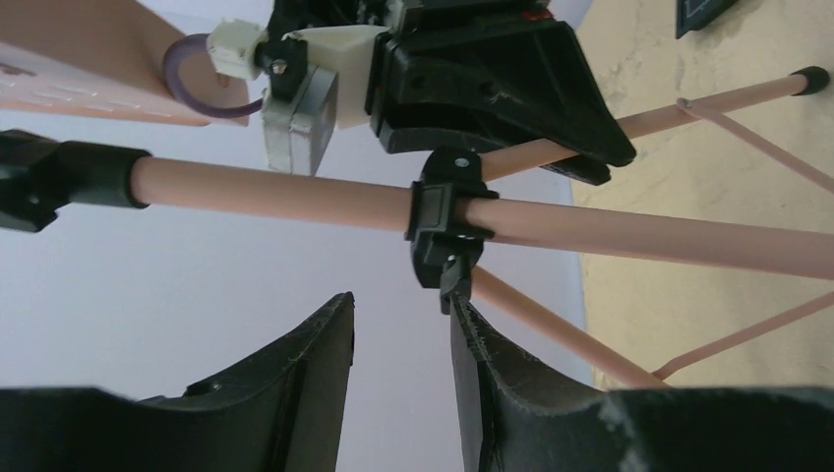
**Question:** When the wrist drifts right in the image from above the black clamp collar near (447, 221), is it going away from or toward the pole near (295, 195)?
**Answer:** away from

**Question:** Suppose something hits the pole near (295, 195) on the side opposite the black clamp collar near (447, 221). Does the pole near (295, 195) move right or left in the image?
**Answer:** right

